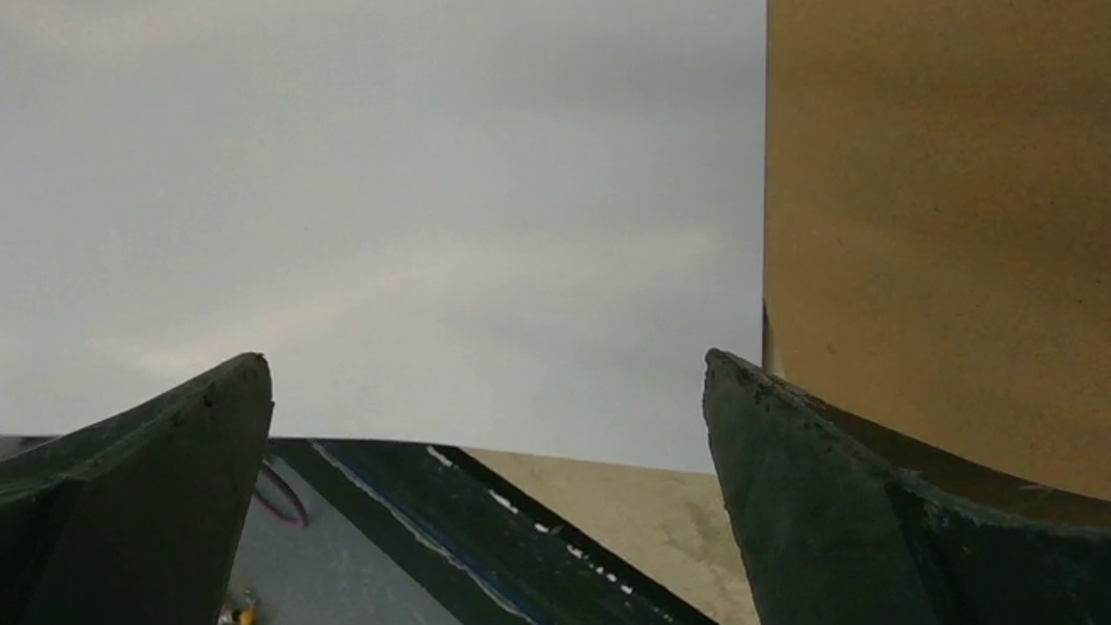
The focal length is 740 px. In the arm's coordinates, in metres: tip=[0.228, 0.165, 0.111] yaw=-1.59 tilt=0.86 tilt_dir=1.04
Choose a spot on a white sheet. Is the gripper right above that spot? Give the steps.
White sheet: pixel (337, 121)
Spot straight below the gripper: (718, 237)
Gap right in the image ≈ -0.108 m
Gap up in the image ≈ 0.022 m
Image right, in the arm's axes = (cos(yaw), sin(yaw)) = (cos(-1.59), sin(-1.59)) = (-0.019, -1.000)
Image up, in the arm's axes = (-sin(yaw), cos(yaw)) = (1.000, -0.019)
Move = gap right * image right + gap up * image up = -0.108 * (-0.019, -1.000) + 0.022 * (1.000, -0.019) = (0.024, 0.108) m
New position = tip + move = (0.228, 0.165) + (0.024, 0.108) = (0.252, 0.273) m
Length of the move = sqrt(0.024^2 + 0.108^2) = 0.111 m
Lined up (within 0.02 m)? 0.111 >= 0.02, so no
